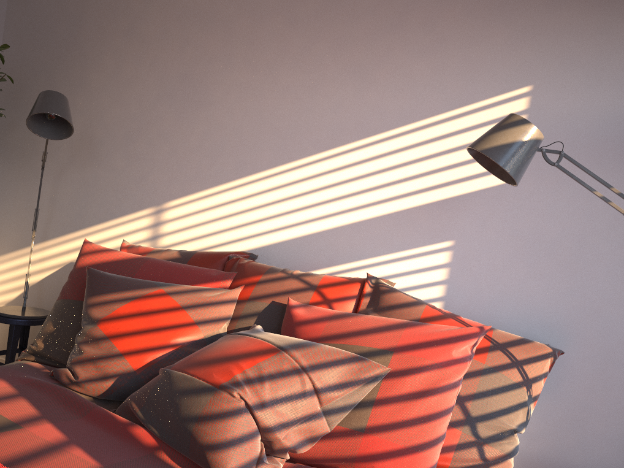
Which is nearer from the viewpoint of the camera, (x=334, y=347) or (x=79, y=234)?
(x=334, y=347)

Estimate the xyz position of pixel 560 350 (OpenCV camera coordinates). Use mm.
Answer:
(918, 430, 1983)

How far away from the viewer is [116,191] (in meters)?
3.08

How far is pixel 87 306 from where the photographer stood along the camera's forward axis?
1996 millimetres

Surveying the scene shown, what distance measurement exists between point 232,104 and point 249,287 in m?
1.03

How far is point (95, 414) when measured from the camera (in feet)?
5.12

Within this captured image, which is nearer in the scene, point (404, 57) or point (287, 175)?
point (404, 57)

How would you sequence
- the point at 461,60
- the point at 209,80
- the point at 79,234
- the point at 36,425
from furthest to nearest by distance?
the point at 79,234 > the point at 209,80 > the point at 461,60 > the point at 36,425

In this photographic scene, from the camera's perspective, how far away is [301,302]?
6.96 ft

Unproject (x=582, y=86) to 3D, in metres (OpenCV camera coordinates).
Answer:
(1.02, -0.55, 2.08)

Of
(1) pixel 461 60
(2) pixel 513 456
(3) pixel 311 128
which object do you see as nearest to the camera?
(2) pixel 513 456

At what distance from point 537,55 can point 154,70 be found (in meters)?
1.95

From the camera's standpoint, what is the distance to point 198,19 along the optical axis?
290cm

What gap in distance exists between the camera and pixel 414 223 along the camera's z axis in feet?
7.60

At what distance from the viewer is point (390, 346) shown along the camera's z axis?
1.68 meters

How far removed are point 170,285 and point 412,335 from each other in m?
0.97

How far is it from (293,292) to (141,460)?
94 centimetres

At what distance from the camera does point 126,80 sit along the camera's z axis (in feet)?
10.2

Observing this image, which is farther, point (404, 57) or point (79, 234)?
point (79, 234)

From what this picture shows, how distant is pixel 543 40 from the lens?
7.07 feet

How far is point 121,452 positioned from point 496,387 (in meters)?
1.17

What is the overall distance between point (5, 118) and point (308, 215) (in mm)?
2292

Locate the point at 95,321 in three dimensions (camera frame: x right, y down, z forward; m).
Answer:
(-0.77, 0.31, 1.93)
